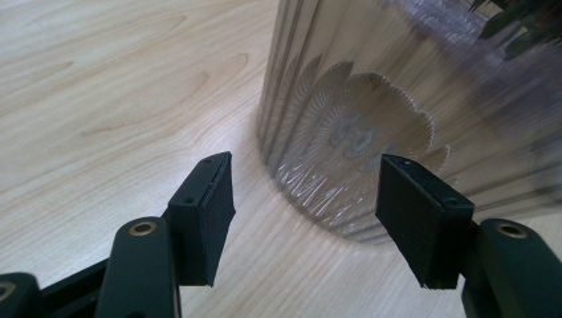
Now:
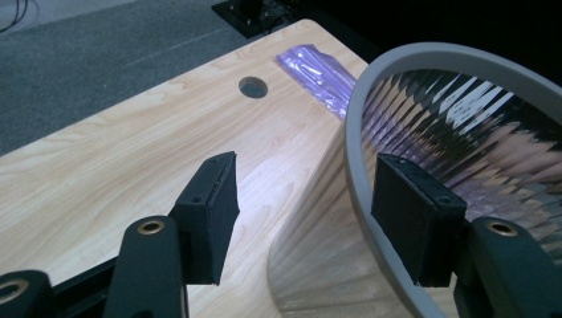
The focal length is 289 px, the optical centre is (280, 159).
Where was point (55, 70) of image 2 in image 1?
out of view
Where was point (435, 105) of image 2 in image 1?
moved
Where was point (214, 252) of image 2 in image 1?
on the gripper
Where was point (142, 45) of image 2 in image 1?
out of view
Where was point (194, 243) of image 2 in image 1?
on the gripper
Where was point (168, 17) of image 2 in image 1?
out of view
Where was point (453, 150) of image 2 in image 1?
moved
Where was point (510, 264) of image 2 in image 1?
on the gripper
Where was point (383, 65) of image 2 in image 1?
out of view
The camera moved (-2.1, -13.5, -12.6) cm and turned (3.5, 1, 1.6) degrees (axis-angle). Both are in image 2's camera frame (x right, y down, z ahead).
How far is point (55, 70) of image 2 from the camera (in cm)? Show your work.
In image 1: out of view, so can't triangulate
Depth: about 114.7 cm
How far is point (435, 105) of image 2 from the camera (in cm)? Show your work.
In image 1: it moved, so can't triangulate
Depth: about 22.4 cm
